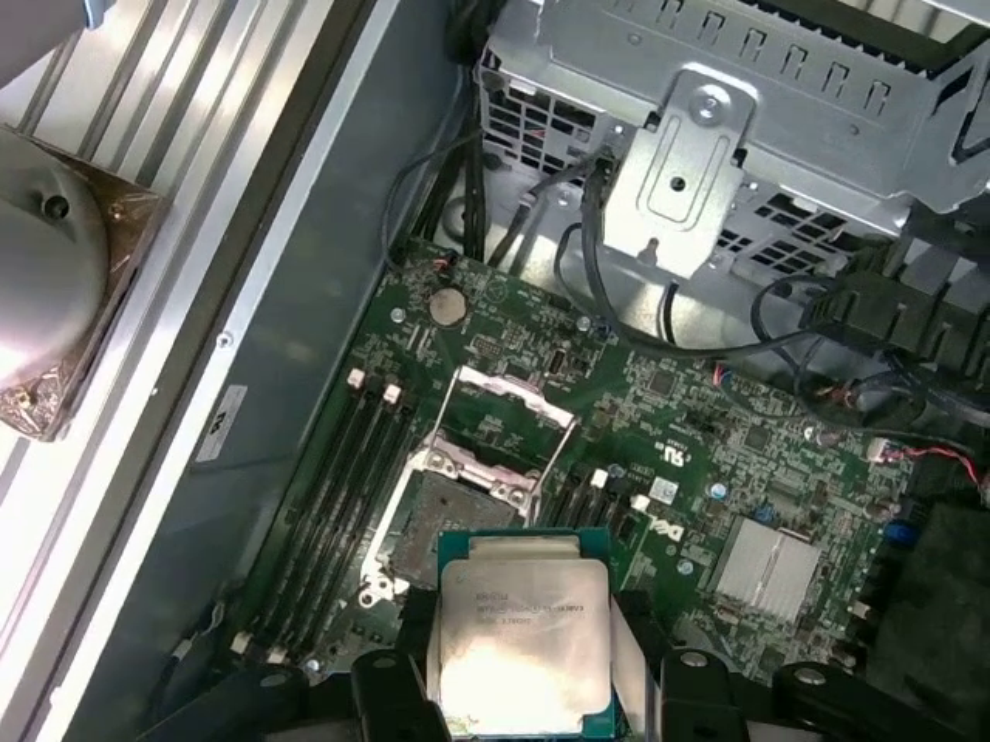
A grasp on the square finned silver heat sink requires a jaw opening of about five centimetres.
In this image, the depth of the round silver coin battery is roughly thirty-three centimetres.
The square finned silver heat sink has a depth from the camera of thirty-two centimetres.
